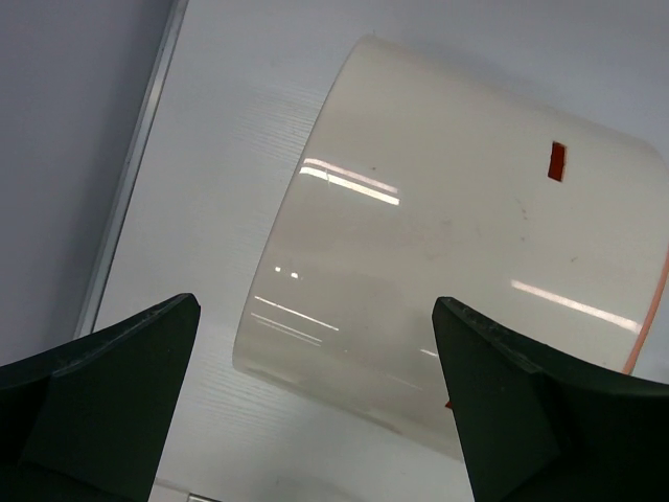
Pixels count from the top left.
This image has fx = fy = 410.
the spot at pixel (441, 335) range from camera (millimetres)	144
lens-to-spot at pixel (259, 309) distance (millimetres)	176
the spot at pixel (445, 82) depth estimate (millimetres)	193
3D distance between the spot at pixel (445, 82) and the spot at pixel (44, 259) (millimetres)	382
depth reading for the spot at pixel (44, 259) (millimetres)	378
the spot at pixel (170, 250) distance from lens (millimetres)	418
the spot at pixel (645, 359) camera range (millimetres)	430
